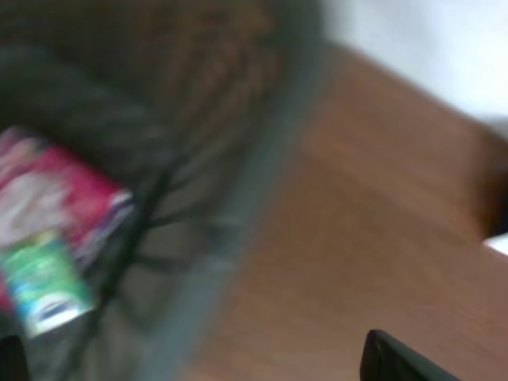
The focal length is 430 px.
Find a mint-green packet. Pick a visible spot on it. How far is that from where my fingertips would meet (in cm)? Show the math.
Where the fingertips would meet: at (193, 357), depth: about 9.5 cm
Mint-green packet: at (49, 292), depth: about 33.0 cm
Forward = object depth - fingertip depth = 33.0 - 9.5 = 23.5 cm
Right of the fingertips: about -11.5 cm
Down from the fingertips: about 3.3 cm
Total distance = sqrt(forward^2 + right^2 + down^2) = sqrt(23.5^2 + (-11.5)^2 + 3.3^2) = 26.4 cm
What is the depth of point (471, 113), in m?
0.54
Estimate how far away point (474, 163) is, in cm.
54.3
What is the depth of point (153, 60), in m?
0.35
